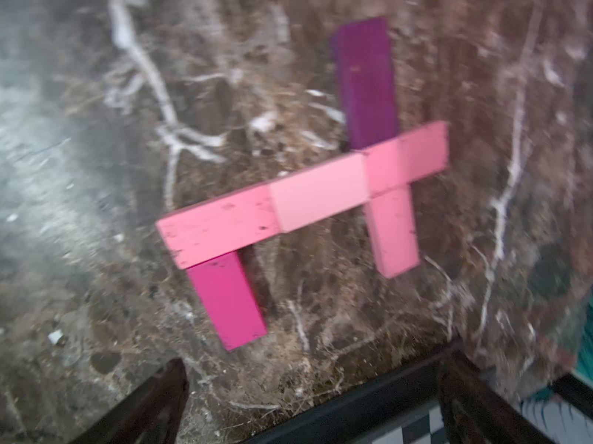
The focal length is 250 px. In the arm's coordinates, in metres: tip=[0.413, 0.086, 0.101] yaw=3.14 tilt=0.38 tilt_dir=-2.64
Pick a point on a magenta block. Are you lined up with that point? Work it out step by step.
Magenta block: at (227, 300)
Going straight down, the gripper lands at: (271, 270)
Gap right in the image ≈ -0.030 m
Gap up in the image ≈ -0.009 m
Image right, in the arm's axes = (cos(yaw), sin(yaw)) = (cos(3.14), sin(3.14)) = (-1.000, 0.002)
Image up, in the arm's axes = (-sin(yaw), cos(yaw)) = (-0.002, -1.000)
Move = gap right * image right + gap up * image up = -0.030 * (-1.000, 0.002) + (-0.009) * (-0.002, -1.000) = (0.030, 0.009) m
Goal = tip + move = (0.413, 0.086) + (0.030, 0.009) = (0.443, 0.095) m
Distance to move = sqrt(0.030^2 + 0.009^2) = 0.031 m
Lined up (within 0.02 m)? 0.031 >= 0.02, so no
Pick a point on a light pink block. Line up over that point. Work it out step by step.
Light pink block: at (393, 230)
Going straight down, the gripper lands at: (271, 270)
Gap right in the image ≈ 0.083 m
Gap up in the image ≈ 0.025 m
Image right, in the arm's axes = (cos(yaw), sin(yaw)) = (cos(3.14), sin(3.14)) = (-1.000, 0.002)
Image up, in the arm's axes = (-sin(yaw), cos(yaw)) = (-0.002, -1.000)
Move = gap right * image right + gap up * image up = 0.083 * (-1.000, 0.002) + 0.025 * (-0.002, -1.000) = (-0.083, -0.025) m
Goal = tip + move = (0.413, 0.086) + (-0.083, -0.025) = (0.330, 0.061) m
Distance to move = sqrt((-0.083)^2 + (-0.025)^2) = 0.087 m
Lined up before the move (within 0.02 m)? 0.087 >= 0.02, so no
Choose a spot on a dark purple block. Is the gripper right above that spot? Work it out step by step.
Dark purple block: at (366, 81)
Going straight down, the gripper lands at: (271, 270)
Gap right in the image ≈ 0.054 m
Gap up in the image ≈ 0.111 m
Image right, in the arm's axes = (cos(yaw), sin(yaw)) = (cos(3.14), sin(3.14)) = (-1.000, 0.002)
Image up, in the arm's axes = (-sin(yaw), cos(yaw)) = (-0.002, -1.000)
Move = gap right * image right + gap up * image up = 0.054 * (-1.000, 0.002) + 0.111 * (-0.002, -1.000) = (-0.054, -0.111) m
Goal = tip + move = (0.413, 0.086) + (-0.054, -0.111) = (0.359, -0.025) m
Distance to move = sqrt((-0.054)^2 + (-0.111)^2) = 0.123 m
Lined up (within 0.02 m)? 0.123 >= 0.02, so no
